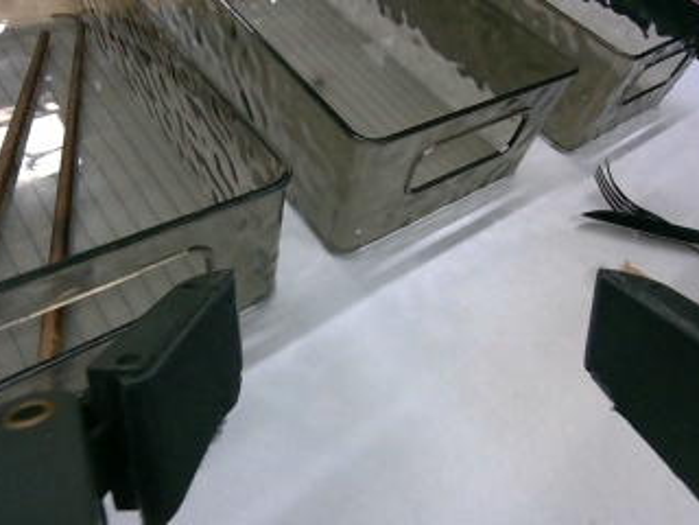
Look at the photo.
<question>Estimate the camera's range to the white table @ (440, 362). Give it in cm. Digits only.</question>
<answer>21.8</answer>
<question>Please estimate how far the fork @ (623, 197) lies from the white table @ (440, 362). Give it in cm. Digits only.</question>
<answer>18.9</answer>
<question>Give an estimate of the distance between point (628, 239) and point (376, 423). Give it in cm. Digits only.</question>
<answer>20.5</answer>
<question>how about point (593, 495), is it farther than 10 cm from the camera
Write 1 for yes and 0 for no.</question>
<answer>1</answer>
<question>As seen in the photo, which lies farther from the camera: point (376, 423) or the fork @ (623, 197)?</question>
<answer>fork @ (623, 197)</answer>
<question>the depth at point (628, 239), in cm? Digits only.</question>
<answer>28.8</answer>
